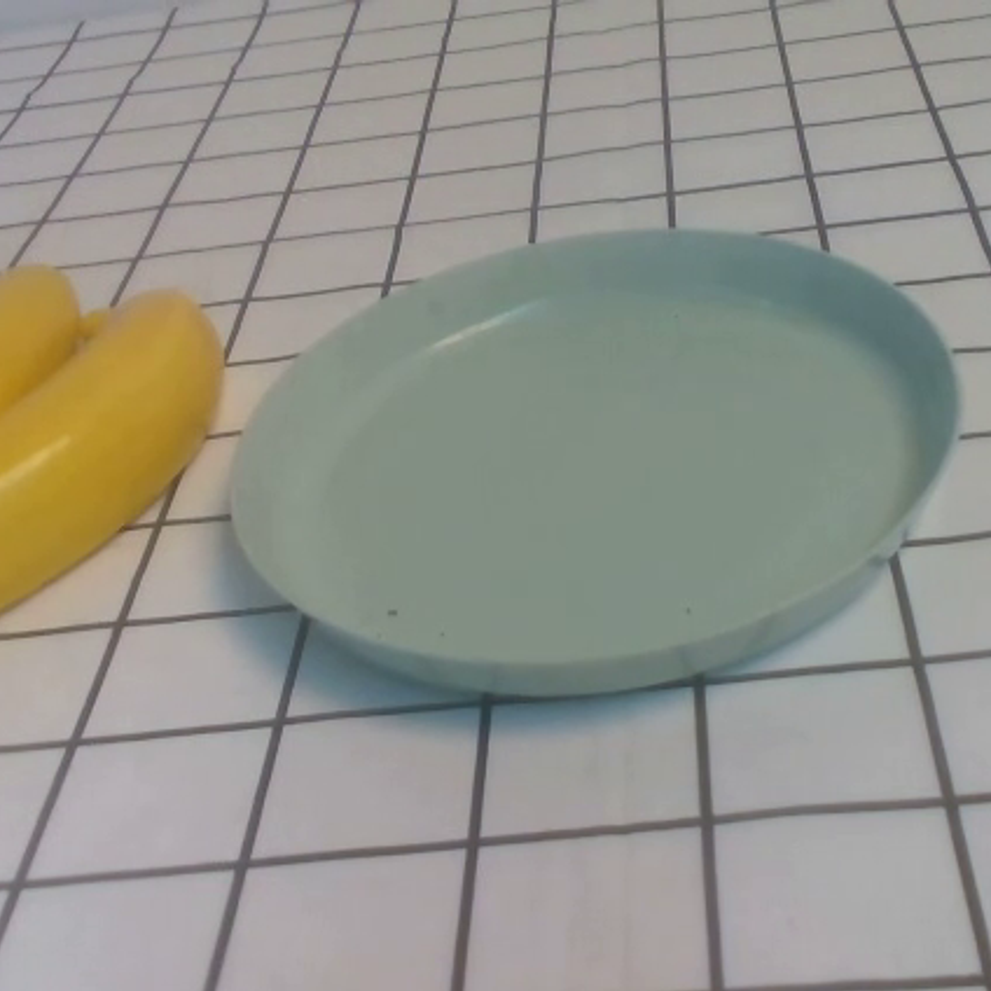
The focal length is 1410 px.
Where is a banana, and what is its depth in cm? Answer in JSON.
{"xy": [10, 508], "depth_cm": 36.8}
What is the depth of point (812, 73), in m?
0.586
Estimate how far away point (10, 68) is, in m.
0.721
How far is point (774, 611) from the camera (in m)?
0.321
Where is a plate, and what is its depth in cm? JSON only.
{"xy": [590, 466], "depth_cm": 39.4}
